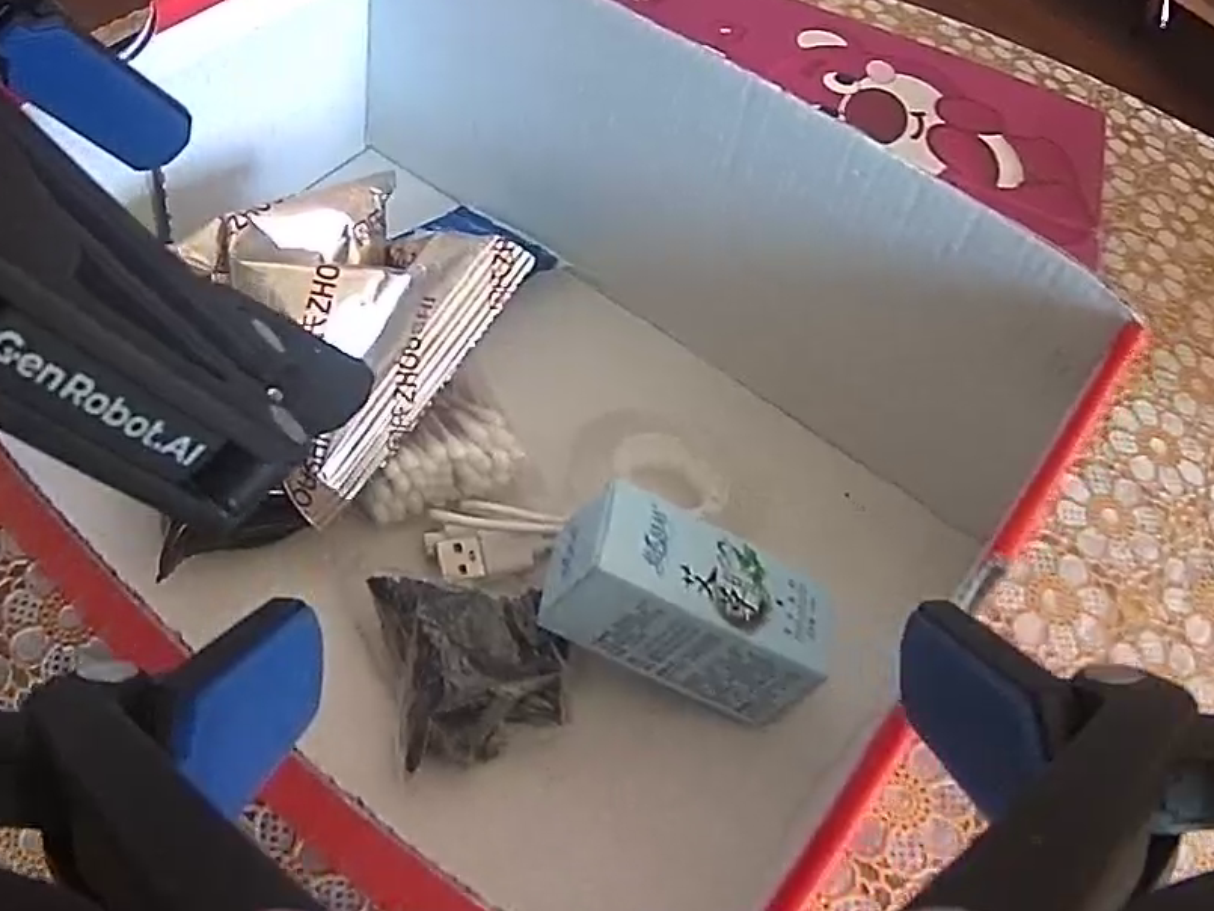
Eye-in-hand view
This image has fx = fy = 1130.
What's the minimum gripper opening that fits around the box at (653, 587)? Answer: Approx. 4.1 cm
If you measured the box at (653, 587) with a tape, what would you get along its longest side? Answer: Approx. 7.1 cm
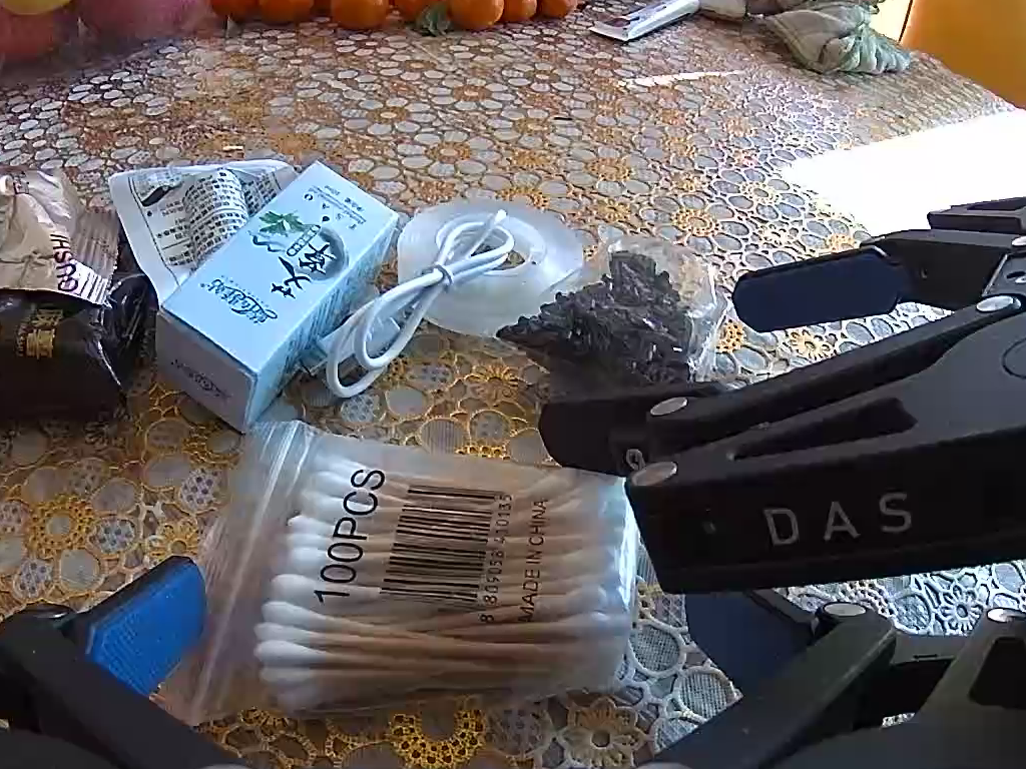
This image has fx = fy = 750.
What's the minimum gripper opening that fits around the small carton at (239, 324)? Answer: Approx. 3.6 cm
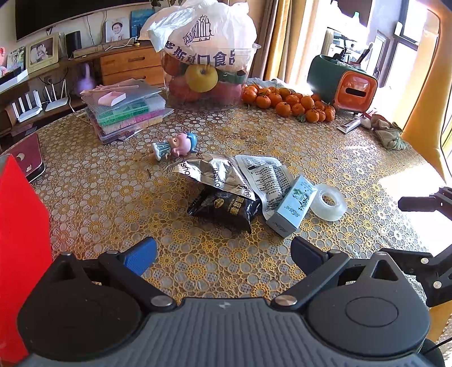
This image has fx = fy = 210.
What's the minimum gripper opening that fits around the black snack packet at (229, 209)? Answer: Approx. 3.6 cm
